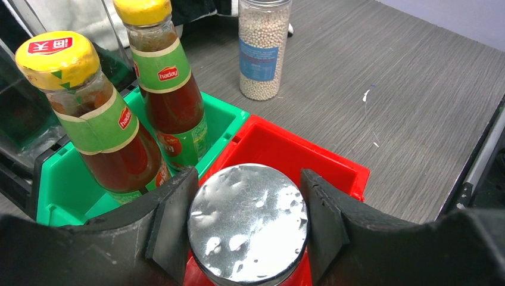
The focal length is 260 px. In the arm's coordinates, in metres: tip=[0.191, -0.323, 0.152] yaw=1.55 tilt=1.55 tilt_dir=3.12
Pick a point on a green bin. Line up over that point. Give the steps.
Green bin: at (56, 197)
Where the gripper would land: (244, 248)
Error right in the image ≈ -0.170 m
Error up in the image ≈ 0.025 m
Image right, in the arm's axes = (cos(yaw), sin(yaw)) = (cos(1.55), sin(1.55)) = (0.021, 1.000)
Image up, in the arm's axes = (-sin(yaw), cos(yaw)) = (-1.000, 0.021)
Move = error right * image right + error up * image up = -0.170 * (0.021, 1.000) + 0.025 * (-1.000, 0.021) = (-0.029, -0.169) m
Target = tip + move = (0.191, -0.323) + (-0.029, -0.169) = (0.162, -0.492) m
Distance to move = sqrt((-0.029)^2 + (-0.169)^2) = 0.171 m
Already lined up (within 0.02 m)? 0.171 >= 0.02, so no
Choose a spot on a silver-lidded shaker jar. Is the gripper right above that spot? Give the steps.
Silver-lidded shaker jar: at (249, 223)
Where the gripper would land: (244, 248)
Error right in the image ≈ 0.000 m
Error up in the image ≈ -0.040 m (as if seen from straight overhead; perspective puts the point's pixel above the landing spot)
Image right, in the arm's axes = (cos(yaw), sin(yaw)) = (cos(1.55), sin(1.55)) = (0.021, 1.000)
Image up, in the arm's axes = (-sin(yaw), cos(yaw)) = (-1.000, 0.021)
Move = error right * image right + error up * image up = 0.000 * (0.021, 1.000) + (-0.040) * (-1.000, 0.021) = (0.040, -0.001) m
Target = tip + move = (0.191, -0.323) + (0.040, -0.001) = (0.231, -0.324) m
Distance to move = sqrt(0.040^2 + (-0.001)^2) = 0.040 m
Lined up (within 0.02 m)? 0.040 >= 0.02, so no
